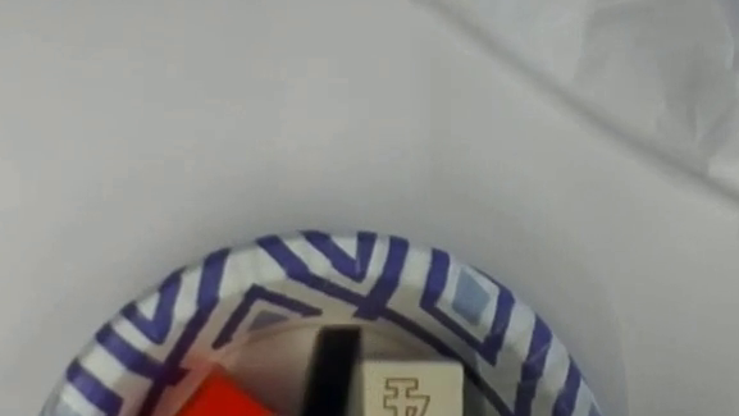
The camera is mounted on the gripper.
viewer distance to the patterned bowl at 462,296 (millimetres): 251
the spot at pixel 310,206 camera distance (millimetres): 285
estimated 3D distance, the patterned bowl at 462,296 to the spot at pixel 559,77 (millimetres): 82
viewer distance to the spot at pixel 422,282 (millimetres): 250
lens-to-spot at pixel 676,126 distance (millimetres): 283
